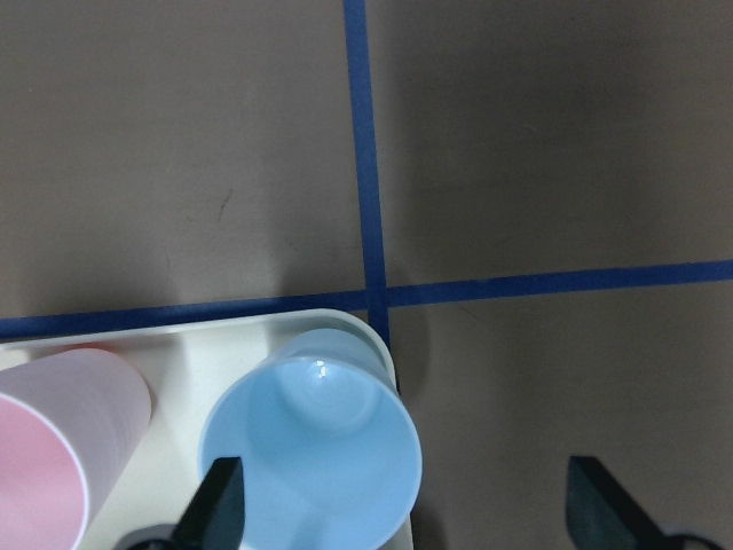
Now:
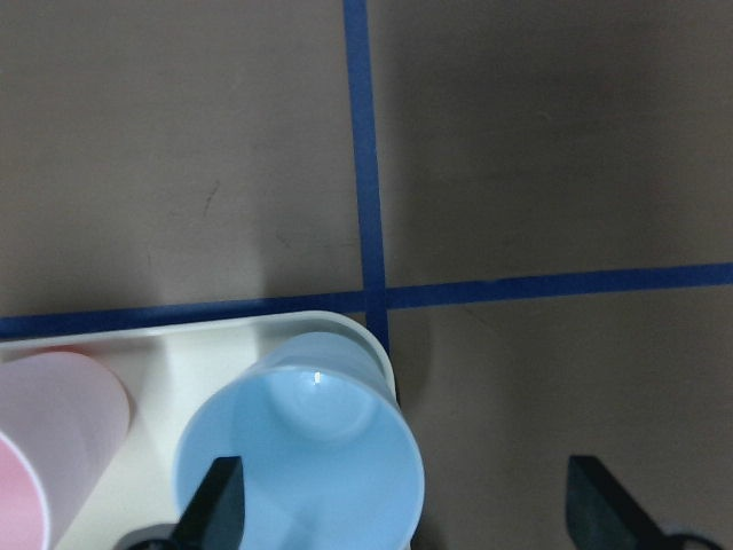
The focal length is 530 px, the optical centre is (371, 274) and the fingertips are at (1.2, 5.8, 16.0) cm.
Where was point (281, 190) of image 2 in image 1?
[289, 201]
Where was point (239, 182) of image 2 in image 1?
[251, 191]
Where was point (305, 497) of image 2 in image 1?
[314, 481]
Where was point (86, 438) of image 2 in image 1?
[116, 427]
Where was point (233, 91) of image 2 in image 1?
[244, 107]
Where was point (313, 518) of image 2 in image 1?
[322, 499]
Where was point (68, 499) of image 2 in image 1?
[103, 480]
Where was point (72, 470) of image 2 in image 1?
[106, 455]
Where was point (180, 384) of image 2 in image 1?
[197, 378]
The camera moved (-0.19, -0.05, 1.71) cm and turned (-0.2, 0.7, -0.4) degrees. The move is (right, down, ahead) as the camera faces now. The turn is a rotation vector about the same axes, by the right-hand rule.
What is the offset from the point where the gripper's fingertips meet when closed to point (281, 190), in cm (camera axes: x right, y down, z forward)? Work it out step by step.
Match in image 1: (289, 201)
Lens distortion: small
With the camera's turn undone = (289, 201) rotated by (0.2, -0.7, 0.4) degrees = (283, 198)
Parallax in y = 198 - 190 = 8 px, too small to triangulate
Estimated depth: about 20.8 cm
Right of the camera = (x - centre x) * depth / focal length = (281 - 371) * 20.8 / 530 = -3.5 cm
Down from the camera = (y - centre y) * depth / focal length = (190 - 274) * 20.8 / 530 = -3.3 cm
From the fingertips = (right, down, depth) - fingertips = (-3.5, -3.3, 20.8) - (1.2, 5.8, 16.0) = (-4.7, -9.1, 4.8) cm
Would closing now pinch that exact spot? no
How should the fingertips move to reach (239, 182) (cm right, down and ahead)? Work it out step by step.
Match in image 1: (251, 191)
Lens distortion: small
With the camera's turn undone = (251, 191) rotated by (0.2, -0.7, 0.4) degrees = (245, 188)
Parallax in x = 245 - 239 = 6 px, too small to triangulate
Estimated depth: about 20.8 cm
Right of the camera = (x - centre x) * depth / focal length = (239 - 371) * 20.8 / 530 = -5.2 cm
Down from the camera = (y - centre y) * depth / focal length = (182 - 274) * 20.8 / 530 = -3.6 cm
From the fingertips = (right, down, depth) - fingertips = (-5.2, -3.6, 20.8) - (1.2, 5.8, 16.0) = (-6.4, -9.4, 4.8) cm
Would closing now pinch that exact spot? no
